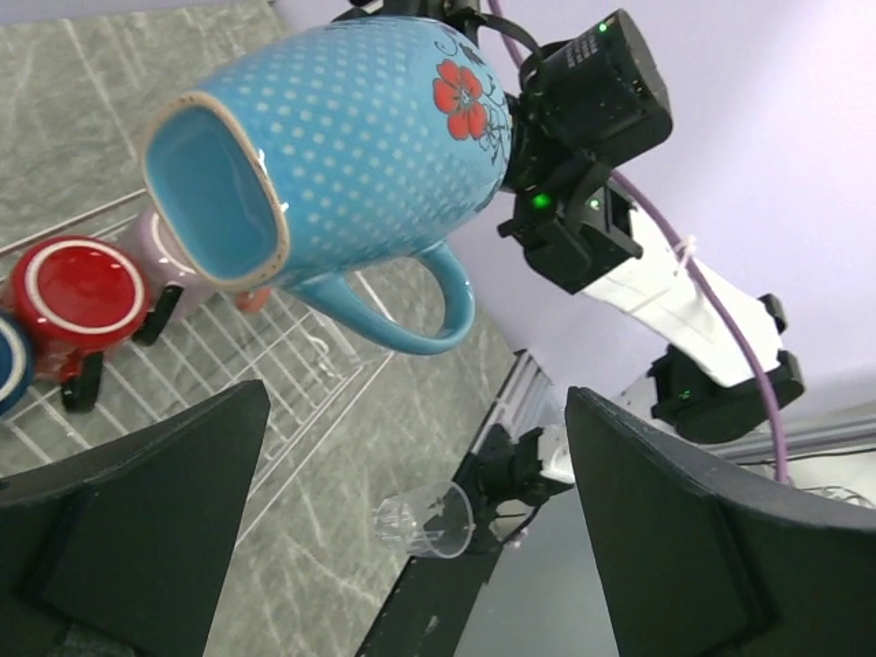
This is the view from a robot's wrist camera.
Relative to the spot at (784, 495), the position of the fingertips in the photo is higher.
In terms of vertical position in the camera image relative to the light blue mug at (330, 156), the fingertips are further down.
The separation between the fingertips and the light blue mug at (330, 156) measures 3 inches.
